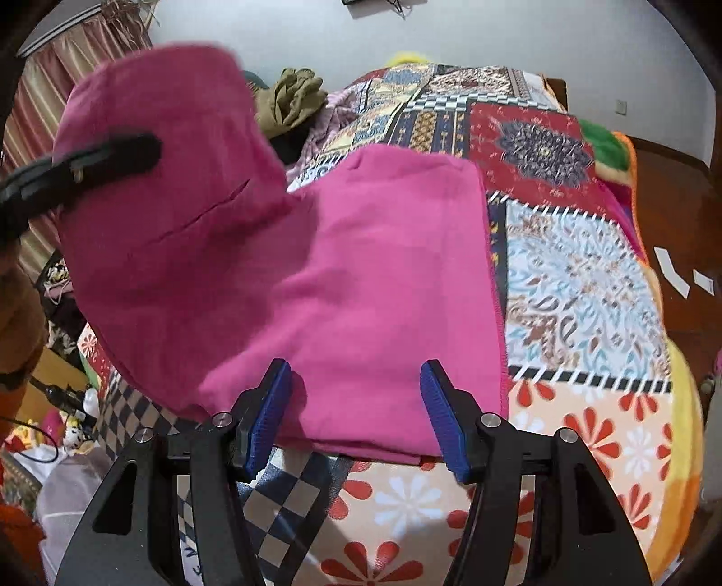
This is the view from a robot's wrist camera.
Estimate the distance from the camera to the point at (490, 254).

16.1 cm

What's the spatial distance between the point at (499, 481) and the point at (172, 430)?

15.0 cm

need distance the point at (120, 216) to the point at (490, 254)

20.0 cm

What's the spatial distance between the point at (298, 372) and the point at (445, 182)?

16.6 cm

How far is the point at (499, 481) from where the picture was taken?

5.1 cm

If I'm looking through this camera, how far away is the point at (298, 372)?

12.5 cm

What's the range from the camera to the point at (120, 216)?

8.1 cm

